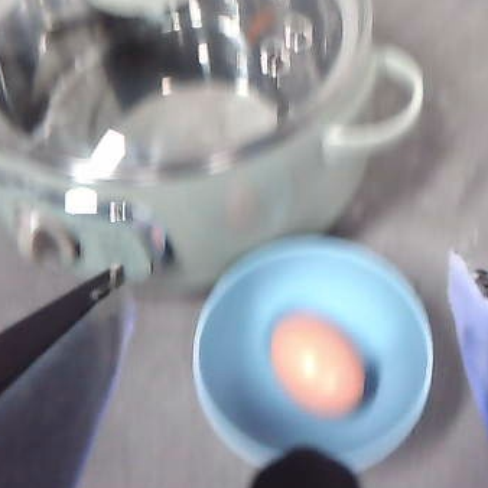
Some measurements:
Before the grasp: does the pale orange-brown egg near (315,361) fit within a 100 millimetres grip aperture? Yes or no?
Yes.

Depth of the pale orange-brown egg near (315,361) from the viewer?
343 millimetres.

